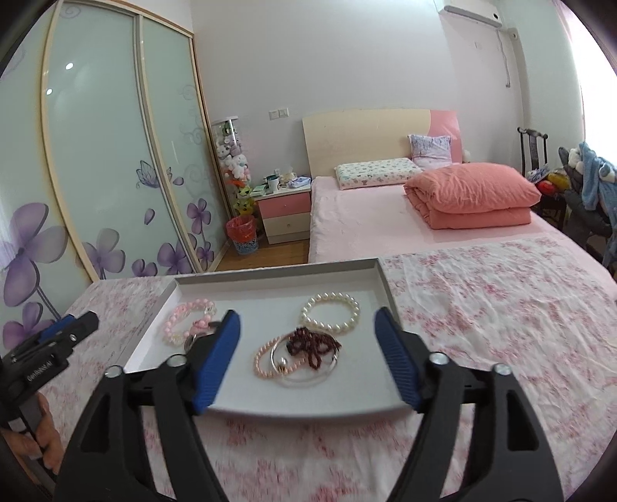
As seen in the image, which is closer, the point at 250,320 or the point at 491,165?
the point at 250,320

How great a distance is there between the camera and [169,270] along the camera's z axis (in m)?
1.358

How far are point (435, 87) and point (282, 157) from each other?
1661 mm

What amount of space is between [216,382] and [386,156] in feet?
7.171

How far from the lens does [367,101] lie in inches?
69.87

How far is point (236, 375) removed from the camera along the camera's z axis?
221mm

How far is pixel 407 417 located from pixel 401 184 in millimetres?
1723

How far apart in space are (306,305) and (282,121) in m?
2.044

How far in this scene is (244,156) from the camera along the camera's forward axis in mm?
1946

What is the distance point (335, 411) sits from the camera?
17.4cm

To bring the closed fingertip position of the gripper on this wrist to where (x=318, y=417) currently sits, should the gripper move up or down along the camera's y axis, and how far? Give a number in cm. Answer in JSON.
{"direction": "down", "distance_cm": 8.7}

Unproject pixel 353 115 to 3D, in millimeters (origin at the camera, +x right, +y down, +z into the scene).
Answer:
(389, -1169, 1801)

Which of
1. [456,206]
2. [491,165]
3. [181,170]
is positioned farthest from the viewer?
[181,170]

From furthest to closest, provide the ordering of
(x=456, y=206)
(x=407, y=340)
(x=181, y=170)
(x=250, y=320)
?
(x=181, y=170)
(x=456, y=206)
(x=250, y=320)
(x=407, y=340)

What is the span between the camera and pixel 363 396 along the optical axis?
18.2 cm

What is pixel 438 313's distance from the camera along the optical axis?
0.248 meters

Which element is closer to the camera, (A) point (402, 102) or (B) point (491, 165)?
(B) point (491, 165)

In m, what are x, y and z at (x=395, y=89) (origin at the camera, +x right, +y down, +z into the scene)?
(0.794, -1.456, 1.688)

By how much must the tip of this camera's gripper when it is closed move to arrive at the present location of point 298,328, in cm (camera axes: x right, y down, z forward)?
(-1.2, 4.8, 12.2)

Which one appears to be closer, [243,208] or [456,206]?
[456,206]

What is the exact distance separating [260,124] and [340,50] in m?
1.027

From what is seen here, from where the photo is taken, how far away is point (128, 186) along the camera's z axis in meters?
1.024

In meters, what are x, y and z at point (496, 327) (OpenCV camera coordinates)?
(0.218, 0.089, 0.201)

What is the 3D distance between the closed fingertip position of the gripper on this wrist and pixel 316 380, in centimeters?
11.8

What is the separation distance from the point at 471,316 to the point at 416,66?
2.352m

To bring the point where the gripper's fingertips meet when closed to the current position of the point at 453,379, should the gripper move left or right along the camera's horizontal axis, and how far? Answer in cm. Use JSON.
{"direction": "right", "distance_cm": 4.6}

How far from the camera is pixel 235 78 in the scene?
5.556 feet
